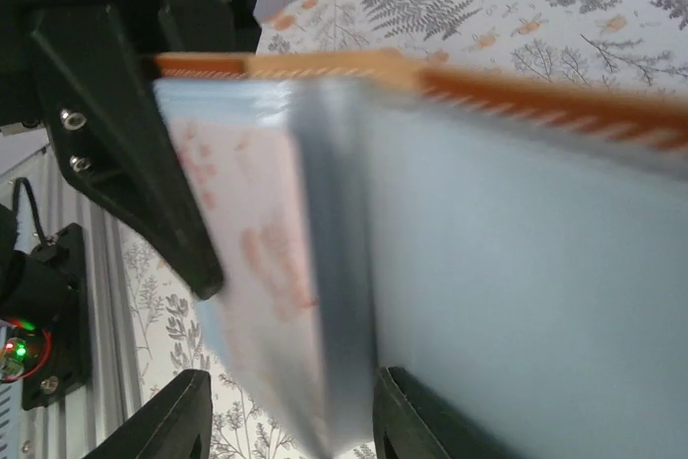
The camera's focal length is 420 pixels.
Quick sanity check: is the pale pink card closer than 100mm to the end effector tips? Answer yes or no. Yes.
